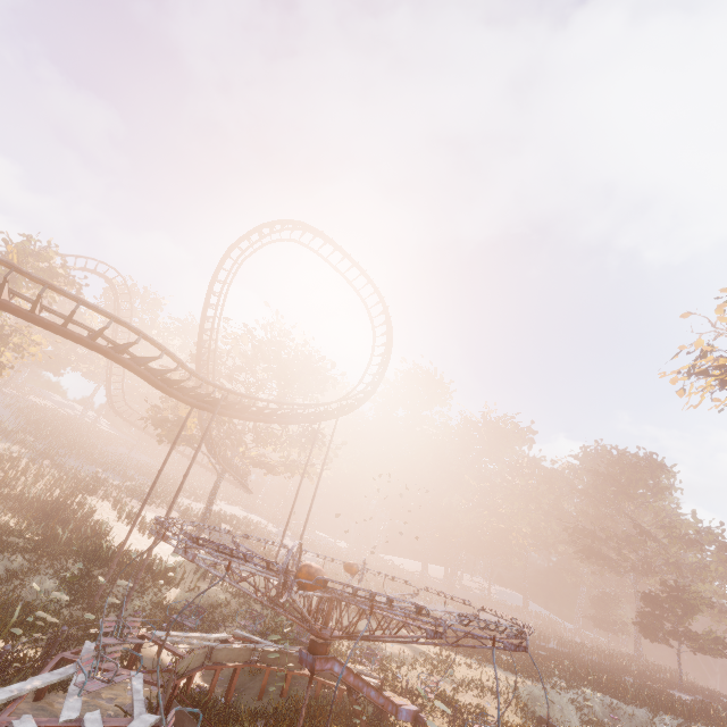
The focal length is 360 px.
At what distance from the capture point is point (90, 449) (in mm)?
44000

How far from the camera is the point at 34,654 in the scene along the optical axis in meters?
10.2

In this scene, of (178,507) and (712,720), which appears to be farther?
(178,507)

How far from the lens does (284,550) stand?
42.5 meters

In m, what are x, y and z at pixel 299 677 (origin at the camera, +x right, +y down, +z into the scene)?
(-2.29, 11.20, 12.96)

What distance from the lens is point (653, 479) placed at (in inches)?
2031

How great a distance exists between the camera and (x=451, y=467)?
213 ft

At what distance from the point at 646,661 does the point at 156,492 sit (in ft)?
207

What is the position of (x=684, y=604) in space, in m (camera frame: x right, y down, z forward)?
(30.98, 23.30, 35.09)

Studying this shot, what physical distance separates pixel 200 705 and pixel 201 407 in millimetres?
11069

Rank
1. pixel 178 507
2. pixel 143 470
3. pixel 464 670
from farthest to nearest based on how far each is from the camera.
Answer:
1. pixel 143 470
2. pixel 178 507
3. pixel 464 670

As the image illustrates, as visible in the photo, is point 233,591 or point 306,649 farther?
point 233,591

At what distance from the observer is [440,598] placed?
171 ft

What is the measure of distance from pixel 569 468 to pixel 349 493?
145ft

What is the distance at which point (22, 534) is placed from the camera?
671 inches

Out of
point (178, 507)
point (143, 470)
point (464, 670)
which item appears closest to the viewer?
point (464, 670)

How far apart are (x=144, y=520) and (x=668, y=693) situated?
4231 centimetres

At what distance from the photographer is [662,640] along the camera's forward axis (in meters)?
35.2

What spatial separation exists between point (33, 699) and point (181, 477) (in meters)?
53.9

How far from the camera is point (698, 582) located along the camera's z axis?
4722 centimetres

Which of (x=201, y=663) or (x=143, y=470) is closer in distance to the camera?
(x=201, y=663)

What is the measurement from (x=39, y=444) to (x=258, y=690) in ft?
118

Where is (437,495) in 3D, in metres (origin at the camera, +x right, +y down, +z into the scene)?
(13.37, 23.78, 65.31)
